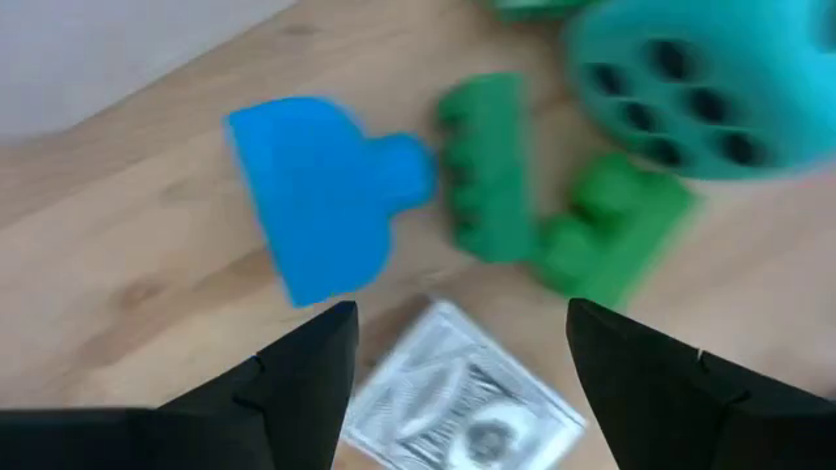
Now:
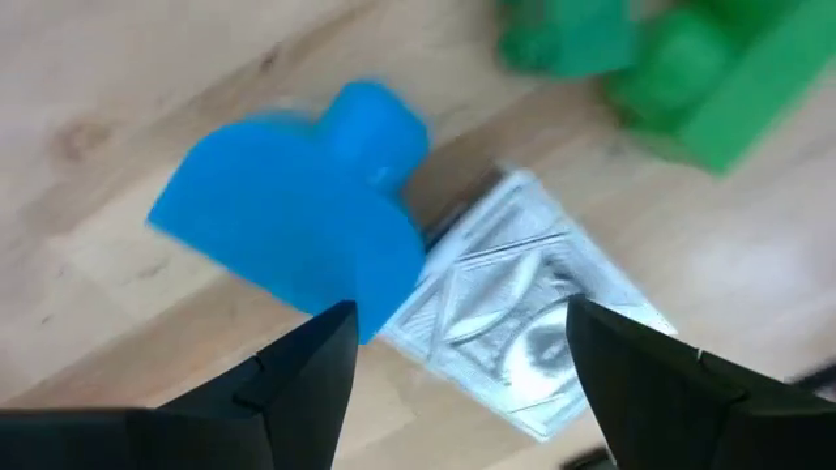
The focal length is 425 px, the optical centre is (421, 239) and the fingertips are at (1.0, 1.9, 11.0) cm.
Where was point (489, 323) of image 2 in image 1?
[430, 422]
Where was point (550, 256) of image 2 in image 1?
[474, 365]
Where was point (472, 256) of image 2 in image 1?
[417, 367]
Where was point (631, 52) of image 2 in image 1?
[534, 245]
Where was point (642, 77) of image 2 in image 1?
[546, 256]
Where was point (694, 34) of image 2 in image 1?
[577, 232]
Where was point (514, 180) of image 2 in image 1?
[441, 307]
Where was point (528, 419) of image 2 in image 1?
out of view
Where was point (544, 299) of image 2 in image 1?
[473, 400]
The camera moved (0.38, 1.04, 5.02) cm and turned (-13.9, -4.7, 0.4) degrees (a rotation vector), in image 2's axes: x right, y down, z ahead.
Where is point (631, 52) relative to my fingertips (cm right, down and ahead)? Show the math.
Match in image 1: (534, 245)
Lens distortion: small
Without the rotation = (534, 245) rotated by (13.9, 4.7, -0.4) degrees = (576, 138)
Parallax in y = 138 - 52 = 86 px
Pixels from centre = 138 - 239 = -101 px
Depth = (focal length · move down - pixels from centre · move ahead) / parallax = (425 · 1.04 - (-101) · 5.02) / 86 = (442 - (-507.02)) / 86 = 949.02 / 86 = 11.0 cm
Right of the camera = (x - centre x) · depth / focal length = (631 - 421) · 11.0 / 425 = 5.4 cm
Down from the camera = (y - centre y) · depth / focal length = (52 - 239) · 11.0 / 425 = -4.8 cm
Offset = (right, down, depth) - fingertips = (5.4, -4.8, 11.0) - (1.0, 1.9, 11.0) = (4.4, -6.7, 0.0) cm
Would closing now pinch that exact spot? no
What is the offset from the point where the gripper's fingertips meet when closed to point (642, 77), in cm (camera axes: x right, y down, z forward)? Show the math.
Match in image 1: (546, 256)
Lens distortion: small
Without the rotation = (546, 256) rotated by (13.9, 4.7, -0.4) degrees = (588, 150)
Parallax in y = 150 - 77 = 73 px
Pixels from centre = 150 - 239 = -89 px
Depth = (focal length · move down - pixels from centre · move ahead) / parallax = (425 · 1.04 - (-89) · 5.02) / 73 = (442 - (-446.78)) / 73 = 888.78 / 73 = 12.2 cm
Right of the camera = (x - centre x) · depth / focal length = (642 - 421) · 12.2 / 425 = 6.3 cm
Down from the camera = (y - centre y) · depth / focal length = (77 - 239) · 12.2 / 425 = -4.7 cm
Offset = (right, down, depth) - fingertips = (6.3, -4.7, 12.2) - (1.0, 1.9, 11.0) = (5.3, -6.6, 1.2) cm
Would closing now pinch that exact spot? no
